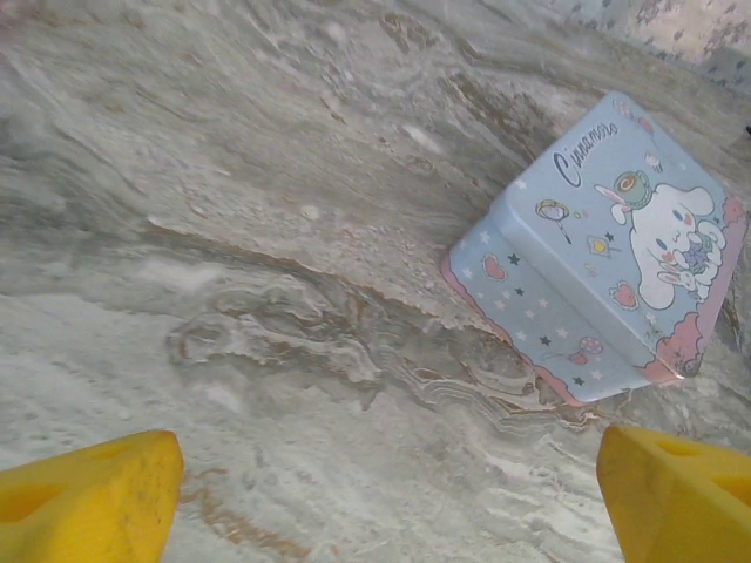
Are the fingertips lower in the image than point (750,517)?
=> no
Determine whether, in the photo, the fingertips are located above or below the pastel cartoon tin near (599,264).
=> below
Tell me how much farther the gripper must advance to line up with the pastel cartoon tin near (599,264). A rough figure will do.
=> 14cm
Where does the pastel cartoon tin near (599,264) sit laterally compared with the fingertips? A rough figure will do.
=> right: 11cm
